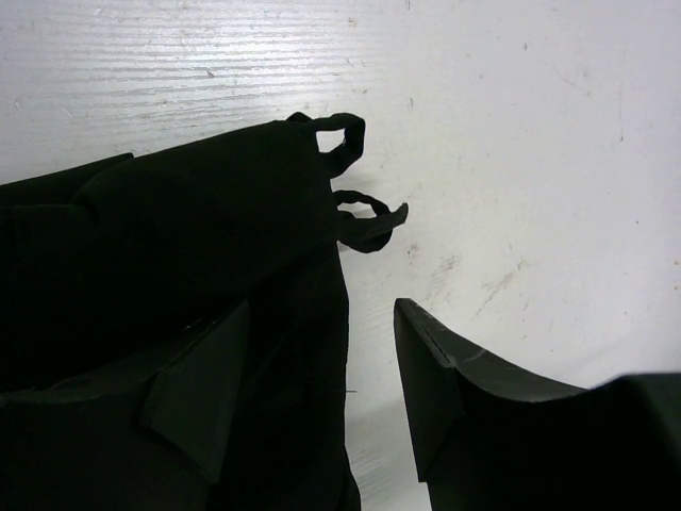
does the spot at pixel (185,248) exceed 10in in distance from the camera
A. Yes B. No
B

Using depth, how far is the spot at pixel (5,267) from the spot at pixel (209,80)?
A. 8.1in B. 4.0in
B

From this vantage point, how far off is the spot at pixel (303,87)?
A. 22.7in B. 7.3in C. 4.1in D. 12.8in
B

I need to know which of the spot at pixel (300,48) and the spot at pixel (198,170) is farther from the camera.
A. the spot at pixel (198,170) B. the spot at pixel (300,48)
B

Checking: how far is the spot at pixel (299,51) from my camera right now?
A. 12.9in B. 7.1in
B

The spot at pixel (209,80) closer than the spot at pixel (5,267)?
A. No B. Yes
A

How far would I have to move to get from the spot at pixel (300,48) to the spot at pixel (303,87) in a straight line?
0.6in.

